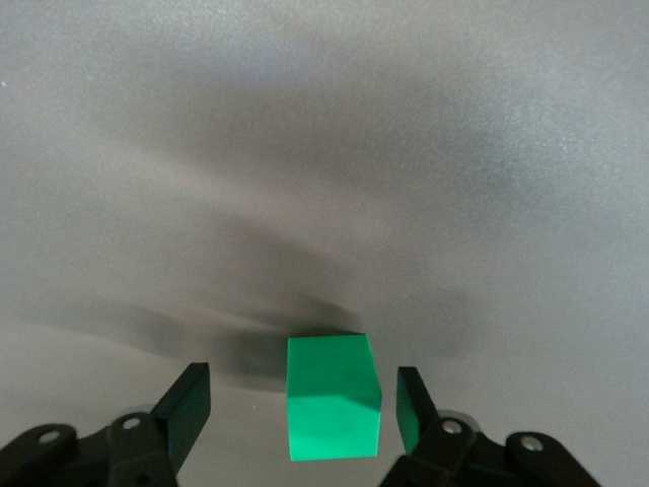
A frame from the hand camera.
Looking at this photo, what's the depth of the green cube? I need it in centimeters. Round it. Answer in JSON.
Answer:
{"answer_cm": 14}
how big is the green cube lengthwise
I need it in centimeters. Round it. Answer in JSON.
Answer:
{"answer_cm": 4}
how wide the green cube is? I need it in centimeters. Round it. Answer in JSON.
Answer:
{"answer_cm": 3}
